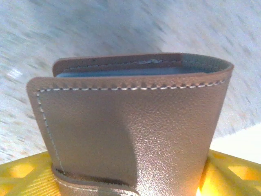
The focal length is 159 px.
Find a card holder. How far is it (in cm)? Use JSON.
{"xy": [134, 134], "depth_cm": 6.1}
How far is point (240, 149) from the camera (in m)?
0.149
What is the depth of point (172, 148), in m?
0.064
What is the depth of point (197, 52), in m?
0.102
